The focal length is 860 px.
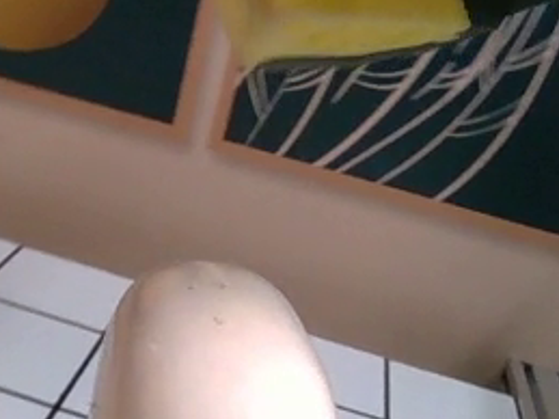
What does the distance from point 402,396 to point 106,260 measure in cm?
28.1

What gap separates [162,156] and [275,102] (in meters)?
0.102

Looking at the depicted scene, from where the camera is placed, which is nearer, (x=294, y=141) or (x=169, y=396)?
(x=169, y=396)

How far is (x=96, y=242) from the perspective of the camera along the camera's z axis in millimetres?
731

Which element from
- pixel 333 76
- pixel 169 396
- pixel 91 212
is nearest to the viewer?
pixel 169 396

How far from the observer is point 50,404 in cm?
48.3

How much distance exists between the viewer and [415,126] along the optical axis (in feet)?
2.230

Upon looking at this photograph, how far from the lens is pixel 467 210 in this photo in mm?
694

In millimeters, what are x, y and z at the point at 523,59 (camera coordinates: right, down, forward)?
(175, -107, 657)

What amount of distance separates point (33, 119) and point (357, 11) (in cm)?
63.4

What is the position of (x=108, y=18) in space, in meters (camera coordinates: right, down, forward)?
(-0.136, -0.150, 0.681)

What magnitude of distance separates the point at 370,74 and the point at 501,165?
0.401 ft

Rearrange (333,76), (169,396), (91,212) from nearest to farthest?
(169,396), (333,76), (91,212)

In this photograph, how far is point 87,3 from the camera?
679 mm

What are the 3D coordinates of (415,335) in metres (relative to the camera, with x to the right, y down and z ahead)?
(0.112, 0.106, 0.726)

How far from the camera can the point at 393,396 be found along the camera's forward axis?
0.610 metres

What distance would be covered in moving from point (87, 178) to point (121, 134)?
0.049 metres

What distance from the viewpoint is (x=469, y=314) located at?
2.351 feet

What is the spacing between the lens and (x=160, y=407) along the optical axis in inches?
2.50

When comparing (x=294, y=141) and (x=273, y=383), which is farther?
(x=294, y=141)

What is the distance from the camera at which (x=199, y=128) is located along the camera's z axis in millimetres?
697
